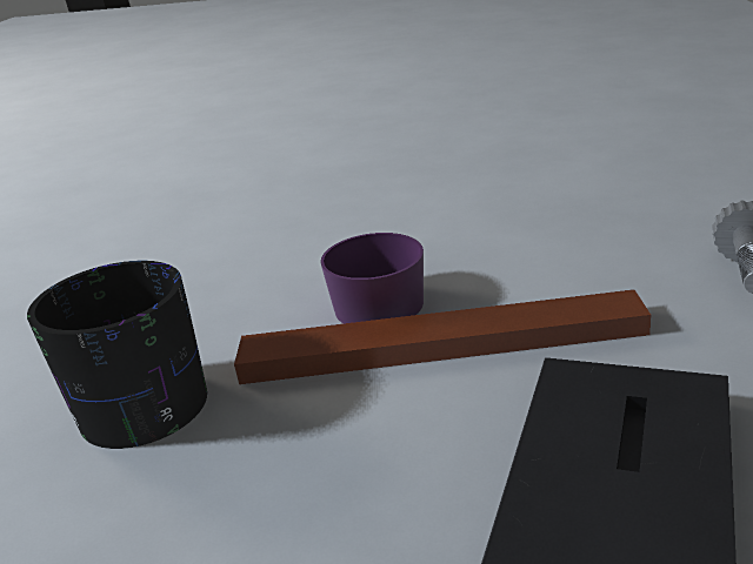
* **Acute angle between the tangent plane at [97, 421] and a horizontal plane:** 87°
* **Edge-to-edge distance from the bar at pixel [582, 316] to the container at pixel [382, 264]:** 0.7 cm
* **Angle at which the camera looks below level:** 28°
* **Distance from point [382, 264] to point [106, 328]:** 14.6 cm
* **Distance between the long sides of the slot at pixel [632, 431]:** 0.7 cm
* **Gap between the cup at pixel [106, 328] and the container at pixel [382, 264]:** 6.3 cm
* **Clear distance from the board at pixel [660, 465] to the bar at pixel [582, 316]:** 2.5 cm
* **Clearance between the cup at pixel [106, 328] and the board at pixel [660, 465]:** 12.9 cm
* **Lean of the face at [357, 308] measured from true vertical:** 6°
